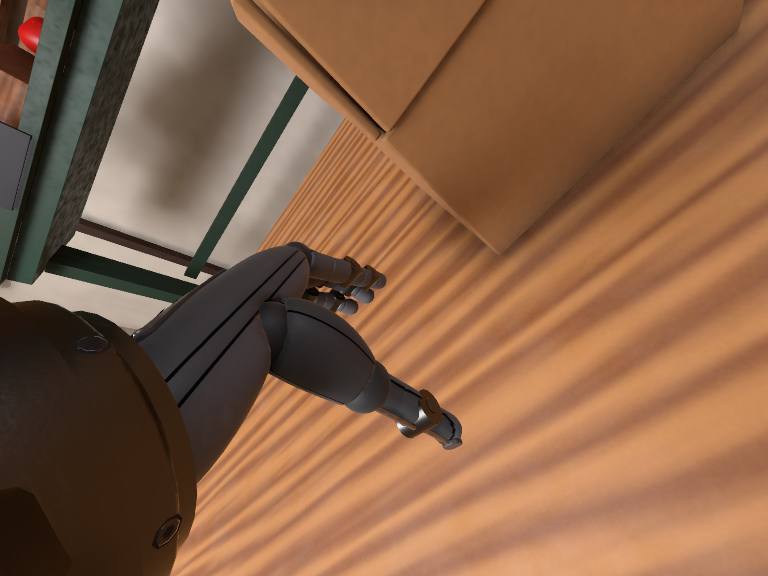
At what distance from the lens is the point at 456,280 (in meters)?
0.26

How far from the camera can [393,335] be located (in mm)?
296

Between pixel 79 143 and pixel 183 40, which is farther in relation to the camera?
pixel 183 40

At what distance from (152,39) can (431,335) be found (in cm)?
249.7

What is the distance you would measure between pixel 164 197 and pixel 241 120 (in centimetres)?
87.0

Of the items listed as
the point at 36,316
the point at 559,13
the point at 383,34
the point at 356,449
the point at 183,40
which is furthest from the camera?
the point at 183,40

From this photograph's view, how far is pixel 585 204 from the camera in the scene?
205 millimetres

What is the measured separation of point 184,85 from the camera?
5.894ft

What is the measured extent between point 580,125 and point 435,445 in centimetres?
25.6

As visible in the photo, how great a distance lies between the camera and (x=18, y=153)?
3.266 ft

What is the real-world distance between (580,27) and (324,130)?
2482 mm

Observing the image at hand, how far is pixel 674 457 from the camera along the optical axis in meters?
0.14

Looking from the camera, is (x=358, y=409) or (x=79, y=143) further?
(x=79, y=143)

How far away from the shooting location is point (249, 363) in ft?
0.21

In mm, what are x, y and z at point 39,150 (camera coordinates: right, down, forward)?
(-1313, -524, 1038)

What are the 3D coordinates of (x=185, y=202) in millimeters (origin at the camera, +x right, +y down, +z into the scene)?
(-1622, -699, 2227)

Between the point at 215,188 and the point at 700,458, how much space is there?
2.76 meters

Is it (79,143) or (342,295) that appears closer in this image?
(342,295)

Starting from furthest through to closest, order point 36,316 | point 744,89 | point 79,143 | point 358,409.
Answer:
point 79,143, point 744,89, point 358,409, point 36,316

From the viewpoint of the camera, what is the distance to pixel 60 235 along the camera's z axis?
4.592ft

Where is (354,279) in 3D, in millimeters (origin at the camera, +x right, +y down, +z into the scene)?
(-17, -5, 154)

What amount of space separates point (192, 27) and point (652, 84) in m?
2.46

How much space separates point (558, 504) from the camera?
160 mm
